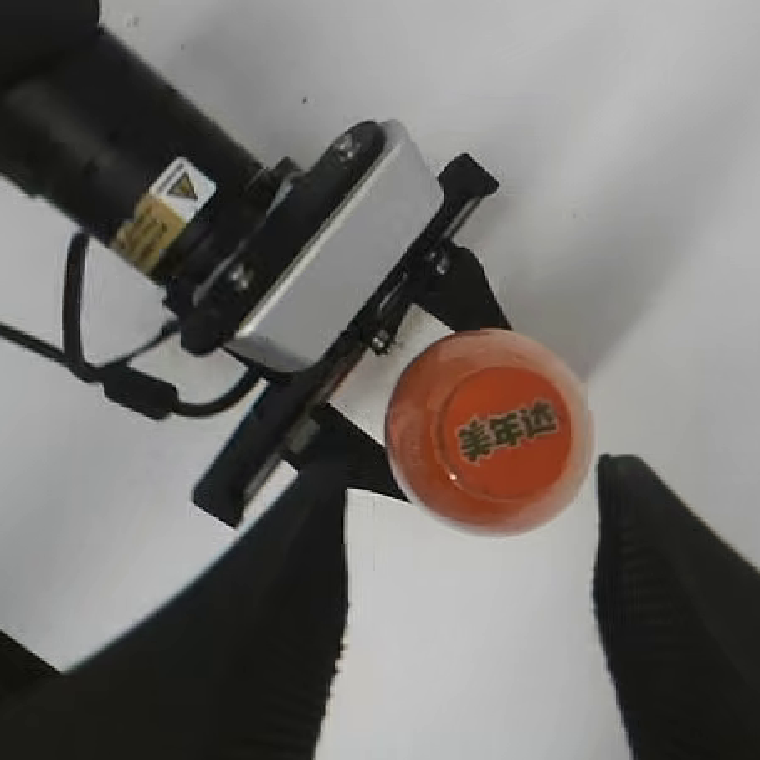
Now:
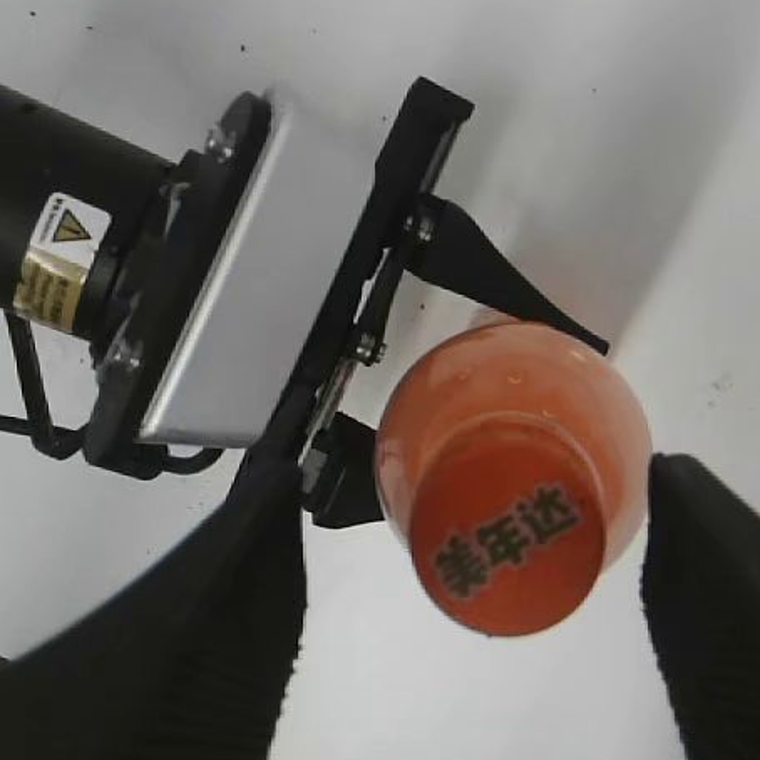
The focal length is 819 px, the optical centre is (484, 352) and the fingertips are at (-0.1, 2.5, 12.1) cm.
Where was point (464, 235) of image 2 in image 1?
[471, 275]
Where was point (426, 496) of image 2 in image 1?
[458, 392]
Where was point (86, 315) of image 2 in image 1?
[167, 261]
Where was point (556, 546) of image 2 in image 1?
[539, 441]
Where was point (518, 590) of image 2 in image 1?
[510, 464]
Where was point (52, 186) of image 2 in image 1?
[179, 152]
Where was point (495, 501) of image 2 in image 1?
[506, 403]
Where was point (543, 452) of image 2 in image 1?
[541, 379]
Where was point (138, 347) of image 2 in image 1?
[249, 273]
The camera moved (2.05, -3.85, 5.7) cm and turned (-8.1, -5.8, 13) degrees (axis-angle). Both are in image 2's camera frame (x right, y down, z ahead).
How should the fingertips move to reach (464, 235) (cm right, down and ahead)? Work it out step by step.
In image 1: (471, 275)
Lens distortion: small
Corrected for the turn = (471, 275) rotated by (8.1, 5.8, -13) degrees = (523, 152)
Shift in y = 152 − 235 = -83 px
Pixels from centre = 152 − 352 = -200 px
Depth = (focal length × move down − pixels from centre × move ahead) ÷ shift = (819 × (-3.85) − (-200) × 5.7) ÷ (-83) = (-3153.15 − (-1140)) ÷ (-83) = -2013.15 ÷ (-83) = 24.3 cm
Right of the camera = (x − centre x) × depth ÷ focal length = (464 − 484) × 24.3 ÷ 819 = -0.6 cm
Down from the camera = (y − centre y) × depth ÷ focal length = (235 − 352) × 24.3 ÷ 819 = -3.5 cm
From the fingertips = (right, down, depth) − fingertips = (-0.6, -3.5, 24.3) − (-0.1, 2.5, 12.1) = (-0.5, -6.0, 12.2) cm
Between the fingers? no
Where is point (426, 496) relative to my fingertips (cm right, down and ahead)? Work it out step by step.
In image 1: (458, 392)
Lens distortion: small
Corrected for the turn = (458, 392) rotated by (8.1, 5.8, -13) degrees = (537, 272)
Shift in y = 272 − 496 = -224 px
Pixels from centre = 272 − 352 = -80 px
Depth = (focal length × move down − pixels from centre × move ahead) ÷ shift = (819 × (-3.85) − (-80) × 5.7) ÷ (-224) = (-3153.15 − (-456)) ÷ (-224) = -2697.15 ÷ (-224) = 12.0 cm
Right of the camera = (x − centre x) × depth ÷ focal length = (426 − 484) × 12.0 ÷ 819 = -0.8 cm
Down from the camera = (y − centre y) × depth ÷ focal length = (496 − 352) × 12.0 ÷ 819 = 2.1 cm
From the fingertips = (right, down, depth) − fingertips = (-0.8, 2.1, 12.0) − (-0.1, 2.5, 12.1) = (-0.7, -0.4, -0.1) cm
Between the fingers? yes
